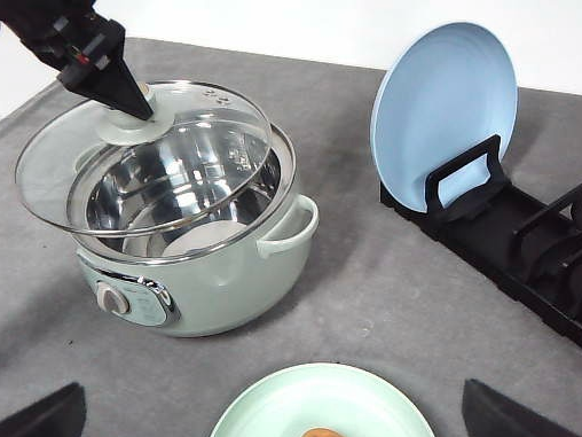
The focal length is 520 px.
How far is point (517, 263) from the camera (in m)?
0.52
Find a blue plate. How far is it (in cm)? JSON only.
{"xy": [446, 96], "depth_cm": 58.4}
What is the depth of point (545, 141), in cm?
67.3
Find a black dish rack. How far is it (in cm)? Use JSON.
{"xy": [545, 257], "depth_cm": 53.1}
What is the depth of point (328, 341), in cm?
53.3
